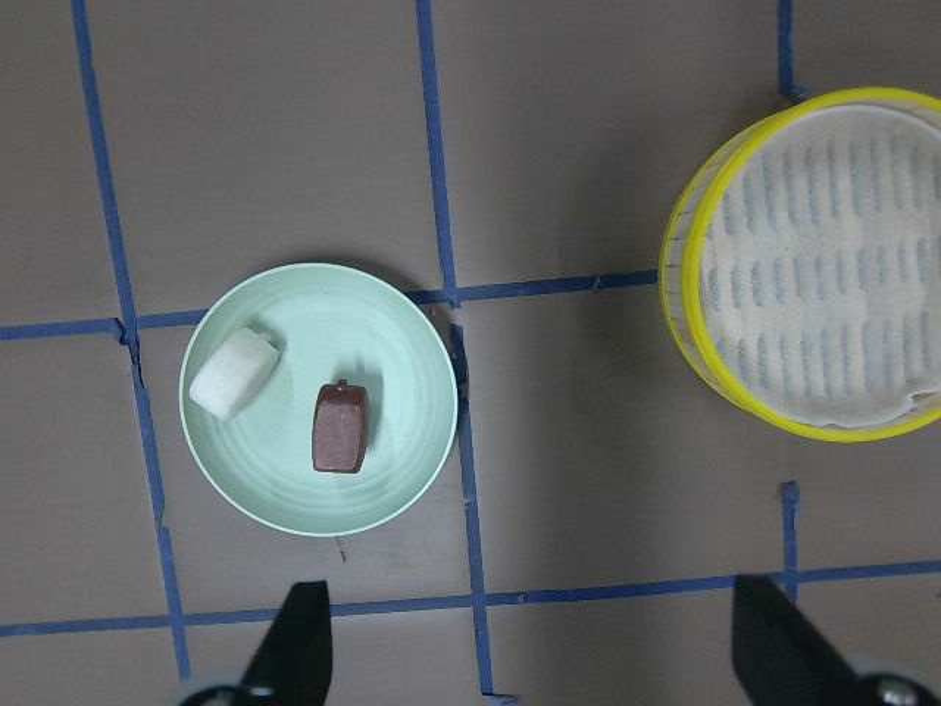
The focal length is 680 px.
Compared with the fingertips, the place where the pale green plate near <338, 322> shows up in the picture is higher.
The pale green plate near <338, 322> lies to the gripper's left.
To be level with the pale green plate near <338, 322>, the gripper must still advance 34cm.
